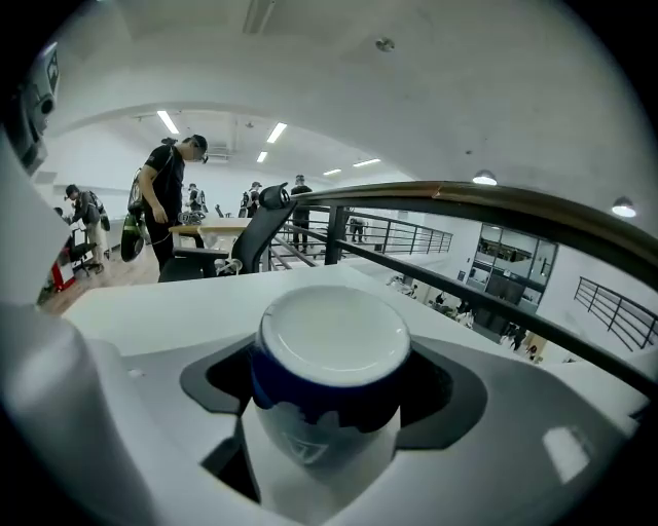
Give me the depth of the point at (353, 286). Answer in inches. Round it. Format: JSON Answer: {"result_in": 12}
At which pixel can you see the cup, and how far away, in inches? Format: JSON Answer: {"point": [332, 339], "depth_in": 2}
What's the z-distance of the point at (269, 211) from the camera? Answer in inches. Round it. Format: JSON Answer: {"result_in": 41}
